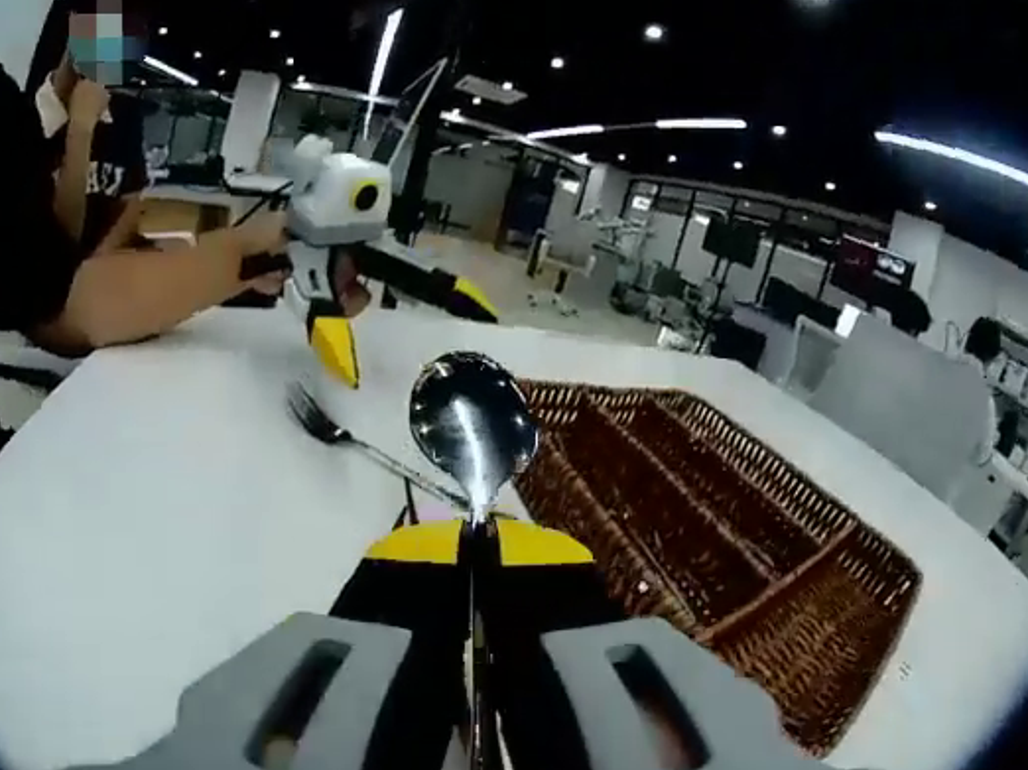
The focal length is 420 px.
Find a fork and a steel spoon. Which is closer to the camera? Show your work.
Fork: pixel (363, 446), depth ≈ 28.8 cm
Steel spoon: pixel (471, 416), depth ≈ 13.6 cm
Comparison: 13.6 < 28.8
Closer: steel spoon
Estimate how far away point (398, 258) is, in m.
0.34
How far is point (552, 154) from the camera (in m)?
5.23
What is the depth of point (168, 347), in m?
0.33
